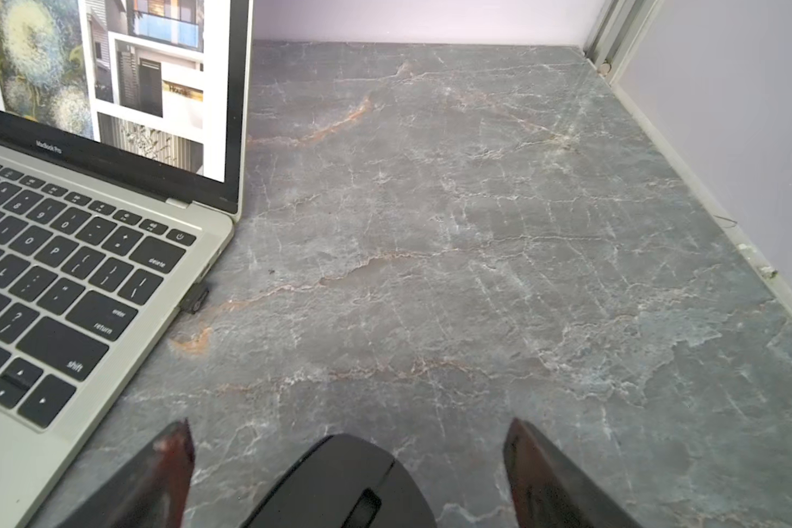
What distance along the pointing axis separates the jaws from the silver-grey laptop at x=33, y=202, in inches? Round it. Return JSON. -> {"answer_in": 6}
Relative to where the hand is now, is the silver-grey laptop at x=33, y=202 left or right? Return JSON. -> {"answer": "left"}
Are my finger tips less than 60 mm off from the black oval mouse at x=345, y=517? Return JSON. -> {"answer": true}
